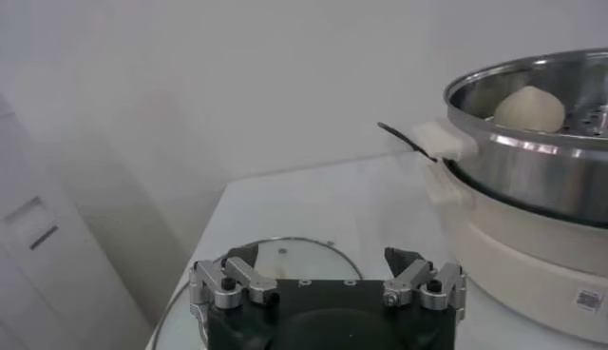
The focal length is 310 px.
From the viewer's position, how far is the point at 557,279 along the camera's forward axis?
289mm

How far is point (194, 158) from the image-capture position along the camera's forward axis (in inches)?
30.14

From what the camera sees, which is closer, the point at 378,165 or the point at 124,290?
the point at 378,165

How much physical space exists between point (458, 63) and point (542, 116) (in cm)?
29.8

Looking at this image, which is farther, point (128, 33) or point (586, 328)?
point (128, 33)

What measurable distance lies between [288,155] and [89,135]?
484 millimetres

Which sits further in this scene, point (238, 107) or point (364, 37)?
point (238, 107)

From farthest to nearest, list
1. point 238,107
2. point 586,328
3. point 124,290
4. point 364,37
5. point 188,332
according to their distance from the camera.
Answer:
1. point 124,290
2. point 238,107
3. point 364,37
4. point 188,332
5. point 586,328

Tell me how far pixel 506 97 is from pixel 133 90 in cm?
72.0

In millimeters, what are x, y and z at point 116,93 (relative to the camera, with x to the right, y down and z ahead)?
(-428, -186, 699)

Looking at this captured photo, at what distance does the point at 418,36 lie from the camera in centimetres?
60.7

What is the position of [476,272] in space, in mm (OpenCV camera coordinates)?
(204, 114, 371)

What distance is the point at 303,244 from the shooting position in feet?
1.697

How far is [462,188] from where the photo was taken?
0.337 metres

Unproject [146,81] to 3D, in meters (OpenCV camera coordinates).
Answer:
(-0.350, -0.209, 0.681)

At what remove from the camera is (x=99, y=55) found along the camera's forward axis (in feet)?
2.170

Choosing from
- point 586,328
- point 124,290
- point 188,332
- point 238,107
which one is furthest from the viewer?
point 124,290

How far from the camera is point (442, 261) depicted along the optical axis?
1.433ft

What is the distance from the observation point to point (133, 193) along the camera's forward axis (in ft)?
2.705

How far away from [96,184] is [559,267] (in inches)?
37.46

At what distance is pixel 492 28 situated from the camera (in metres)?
0.587

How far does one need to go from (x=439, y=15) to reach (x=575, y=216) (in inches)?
18.69

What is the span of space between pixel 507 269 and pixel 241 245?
399mm
